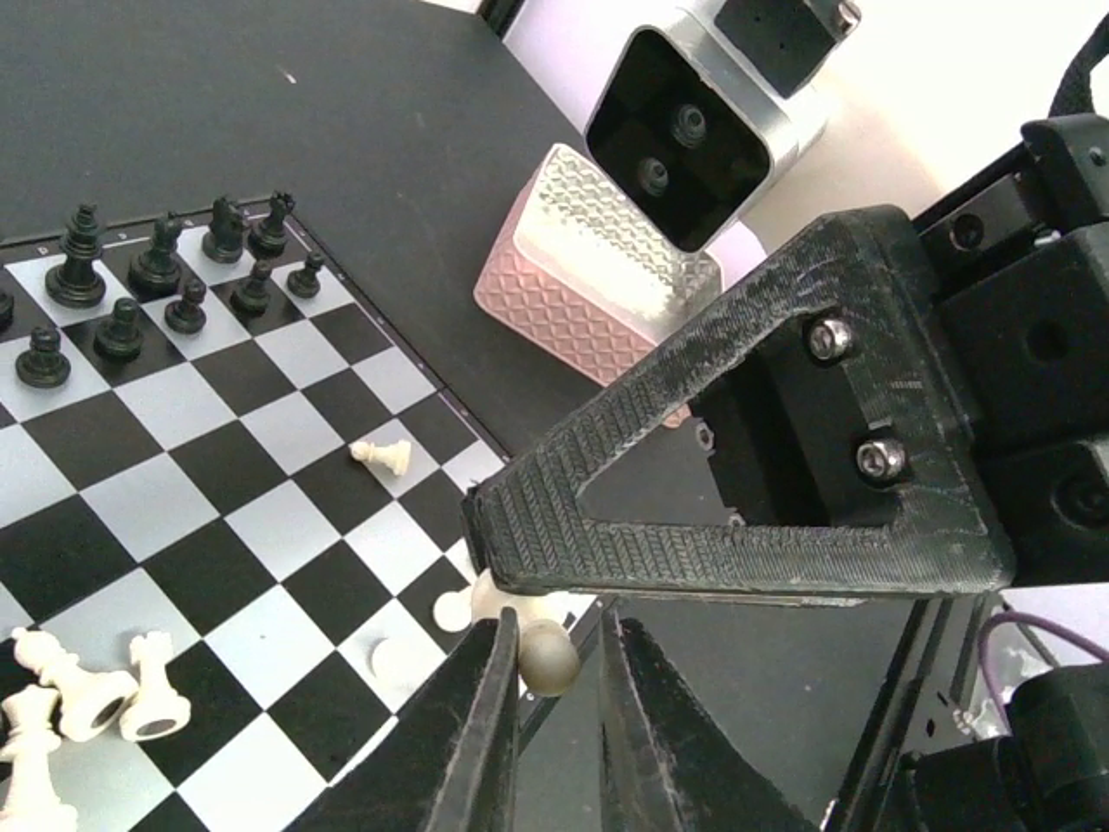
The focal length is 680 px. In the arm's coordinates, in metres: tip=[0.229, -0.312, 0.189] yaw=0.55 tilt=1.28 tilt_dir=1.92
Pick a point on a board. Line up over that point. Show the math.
Board: pixel (262, 375)
Going straight down, the gripper lands at: (560, 655)
Gap right in the picture ≈ -0.052 m
Gap up in the picture ≈ 0.173 m
Picture right, in the arm's axes = (cos(yaw), sin(yaw)) = (cos(0.55), sin(0.55)) = (0.853, 0.523)
Picture up, in the arm's axes = (-sin(yaw), cos(yaw)) = (-0.523, 0.853)
Move = gap right · picture right + gap up · picture up = -0.052 · (0.853, 0.523) + 0.173 · (-0.523, 0.853) = (-0.135, 0.120) m
New position = tip + move = (0.229, -0.312) + (-0.135, 0.120) = (0.094, -0.192) m
Length of the move = √((-0.135)² + 0.120²) = 0.181 m
Already lined up (within 0.02 m)? 0.181 ≥ 0.02, so no
